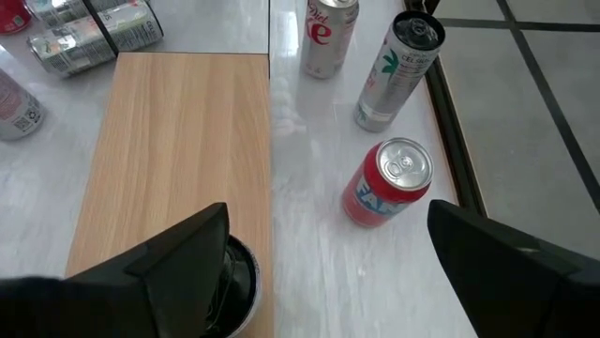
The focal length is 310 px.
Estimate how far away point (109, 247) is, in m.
0.297
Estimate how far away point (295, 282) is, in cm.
34.5
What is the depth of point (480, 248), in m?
0.083
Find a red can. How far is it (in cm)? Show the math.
Location: (390, 181)
Endpoints: (367, 154), (404, 207)
Size in the image = sqrt((404 - 367)**2 + (207 - 154)**2) = 65 px
Physical size ~ 6.1 cm
Depth = focal length * physical size / size in the image = 310 * 6.1 / 65 = 29.1 cm
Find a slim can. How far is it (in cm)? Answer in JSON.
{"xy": [415, 37], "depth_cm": 30.3}
